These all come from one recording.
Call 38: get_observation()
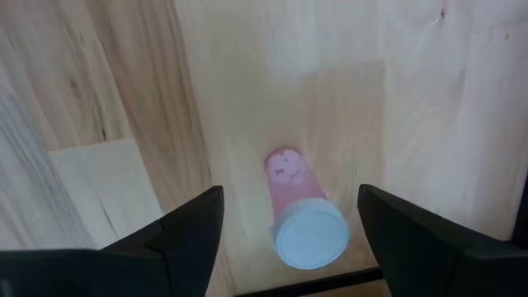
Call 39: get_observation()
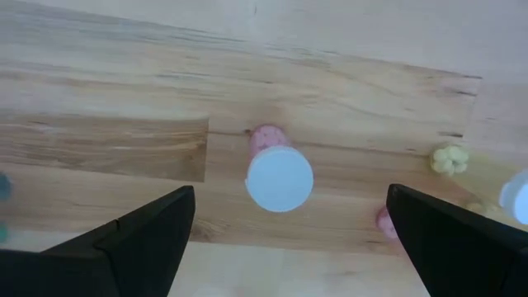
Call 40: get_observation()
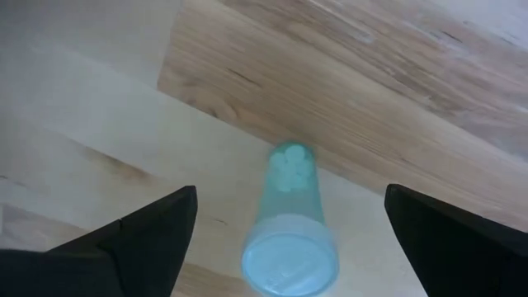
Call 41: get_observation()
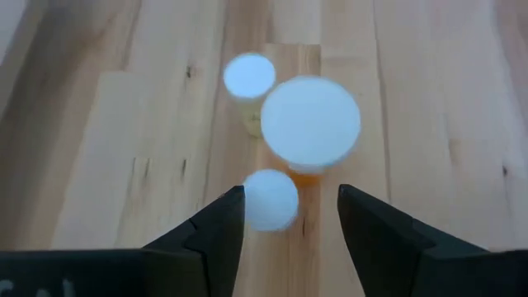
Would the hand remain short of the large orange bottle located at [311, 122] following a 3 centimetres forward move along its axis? No
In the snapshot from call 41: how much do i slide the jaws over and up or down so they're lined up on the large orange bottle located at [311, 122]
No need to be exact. Right: 1 centimetre and up: 3 centimetres
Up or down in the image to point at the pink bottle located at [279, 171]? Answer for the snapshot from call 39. Up
